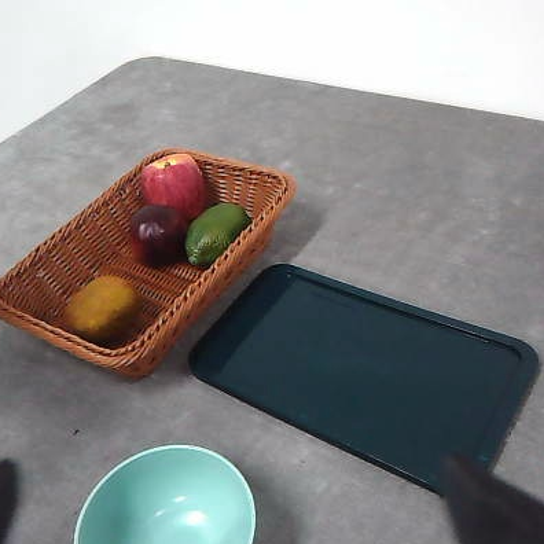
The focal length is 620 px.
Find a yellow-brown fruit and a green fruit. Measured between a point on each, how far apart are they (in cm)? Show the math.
Yellow-brown fruit: at (103, 307), depth ≈ 55.0 cm
Green fruit: at (216, 231), depth ≈ 60.1 cm
Offset in the image plane ≈ 12.4 cm
Depth offset = 60.1 − 55.0 = 5.1 cm
Straight-line distance = √(offset in the image plane² + depth offset²) = √(12.4² + 5.1²) = 13.4 cm
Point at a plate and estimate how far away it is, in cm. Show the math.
Position in the image: (364, 370)
Edges: (233, 302), (510, 431)
Size in pixels = √((510 − 233)² + (431 − 302)²) = 306 px
Real size ≈ 26.9 cm
Depth = focal length × real size / size in pixels = 620 × 26.9 / 306 = 54.5 cm
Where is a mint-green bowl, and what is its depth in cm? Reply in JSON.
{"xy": [166, 533], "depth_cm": 45.4}
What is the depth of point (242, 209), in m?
0.62
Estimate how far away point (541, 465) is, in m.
0.45
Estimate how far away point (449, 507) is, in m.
0.12
